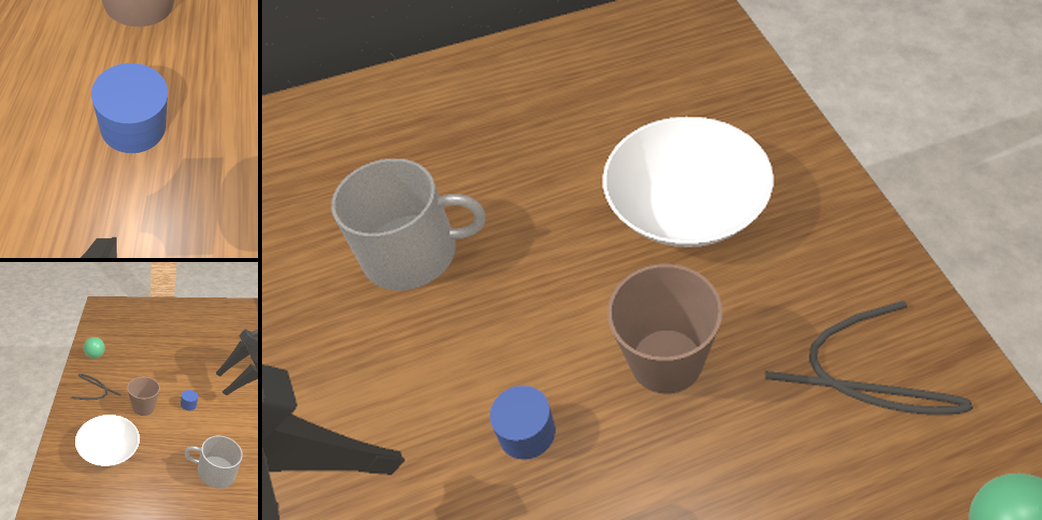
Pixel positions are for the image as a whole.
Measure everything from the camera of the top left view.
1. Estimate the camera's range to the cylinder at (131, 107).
Depth: 0.200 metres.
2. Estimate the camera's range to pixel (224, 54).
Depth: 0.268 metres.
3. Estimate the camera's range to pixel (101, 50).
Depth: 0.277 metres.
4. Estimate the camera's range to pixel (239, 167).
Depth: 0.215 metres.
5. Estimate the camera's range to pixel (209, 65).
Depth: 0.263 metres.
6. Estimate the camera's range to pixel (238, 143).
Depth: 0.224 metres.
